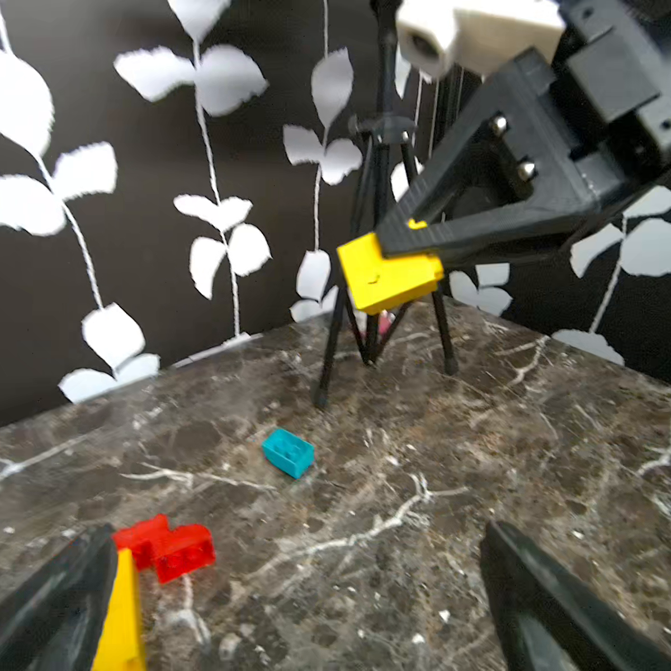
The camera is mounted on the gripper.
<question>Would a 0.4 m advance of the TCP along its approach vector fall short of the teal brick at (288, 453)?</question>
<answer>No.</answer>
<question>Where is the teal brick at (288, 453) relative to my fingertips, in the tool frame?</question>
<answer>0.004 m to the left, then 0.208 m down, then 0.239 m forward.</answer>
